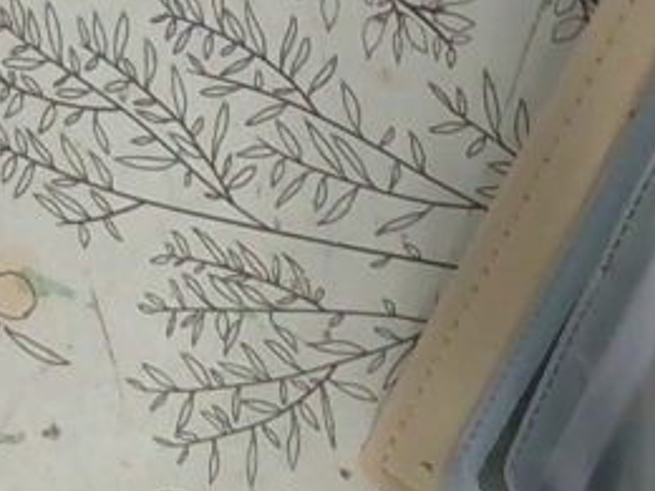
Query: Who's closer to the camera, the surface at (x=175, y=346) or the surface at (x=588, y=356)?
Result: surface at (x=588, y=356)
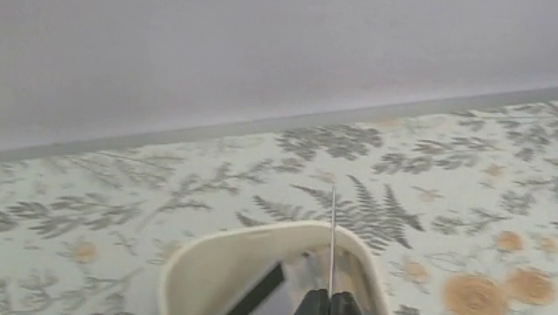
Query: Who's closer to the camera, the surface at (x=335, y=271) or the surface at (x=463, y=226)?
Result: surface at (x=335, y=271)
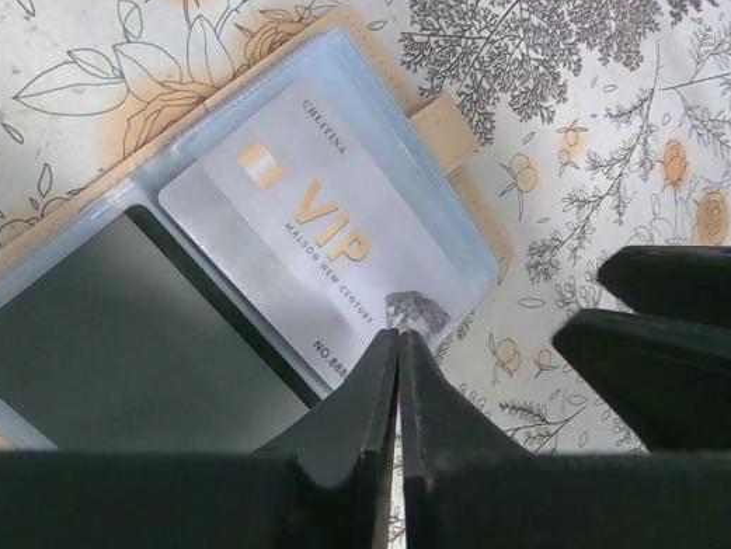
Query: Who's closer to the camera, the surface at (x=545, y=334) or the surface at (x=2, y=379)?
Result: surface at (x=2, y=379)
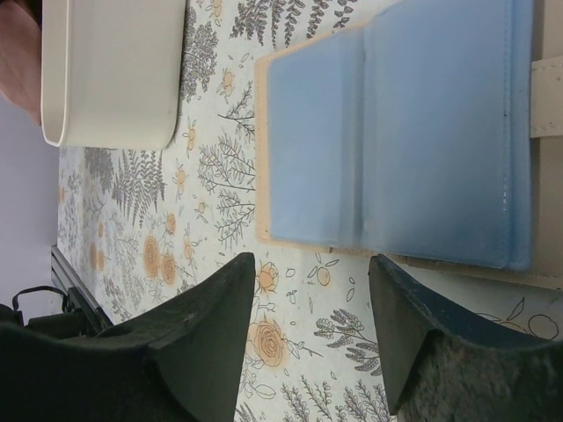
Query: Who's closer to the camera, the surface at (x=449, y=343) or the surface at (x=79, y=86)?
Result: surface at (x=449, y=343)
